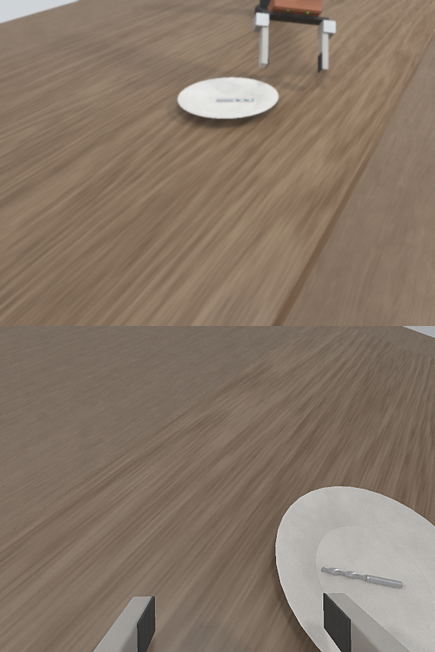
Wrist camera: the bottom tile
From the viewpoint of this photo, the plate at (381, 551) is 23.6 cm away.
Between the spot at pixel (396, 523) and the spot at pixel (281, 560), the one lying at greater depth is the spot at pixel (396, 523).
Looking at the spot at pixel (400, 558) and the spot at pixel (319, 638), the one further back is the spot at pixel (400, 558).
The distance from the camera to the spot at pixel (250, 393) comes out to 36.4 cm.
